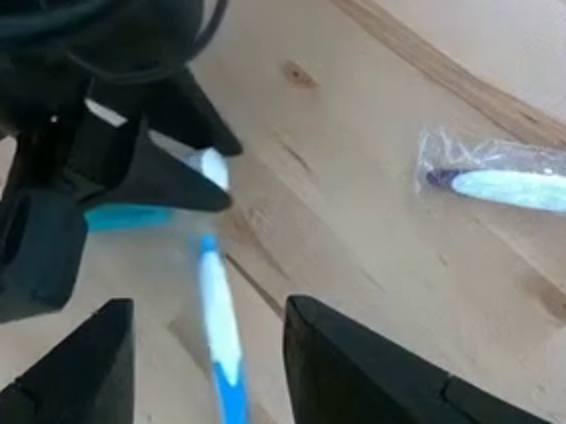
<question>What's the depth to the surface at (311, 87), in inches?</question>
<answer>12.4 inches</answer>
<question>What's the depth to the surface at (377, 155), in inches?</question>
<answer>11.8 inches</answer>
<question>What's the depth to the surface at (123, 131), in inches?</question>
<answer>8.8 inches</answer>
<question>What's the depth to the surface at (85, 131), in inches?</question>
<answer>8.2 inches</answer>
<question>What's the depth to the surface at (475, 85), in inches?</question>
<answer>11.7 inches</answer>
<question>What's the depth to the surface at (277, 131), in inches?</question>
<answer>12.4 inches</answer>
